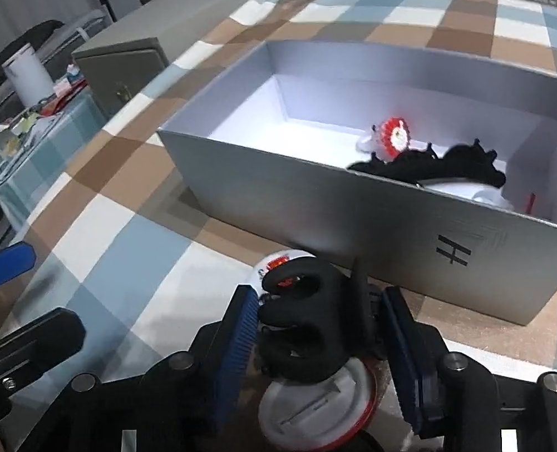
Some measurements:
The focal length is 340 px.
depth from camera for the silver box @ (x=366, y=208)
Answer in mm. 111 mm
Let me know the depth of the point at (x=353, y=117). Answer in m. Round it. 0.20 m
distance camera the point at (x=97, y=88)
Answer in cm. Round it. 62 cm
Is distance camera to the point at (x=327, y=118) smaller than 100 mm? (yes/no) no
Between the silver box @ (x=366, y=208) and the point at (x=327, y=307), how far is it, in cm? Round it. 4 cm
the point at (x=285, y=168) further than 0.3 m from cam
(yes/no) no
